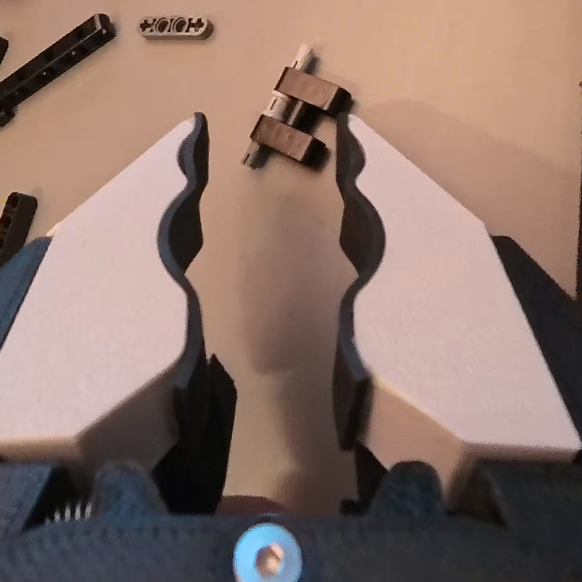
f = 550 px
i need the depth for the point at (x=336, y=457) 14.9 centimeters
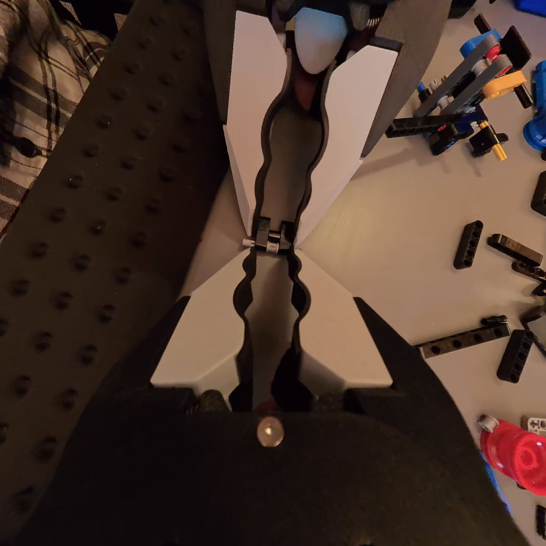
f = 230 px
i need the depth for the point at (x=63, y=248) 12.7 centimeters
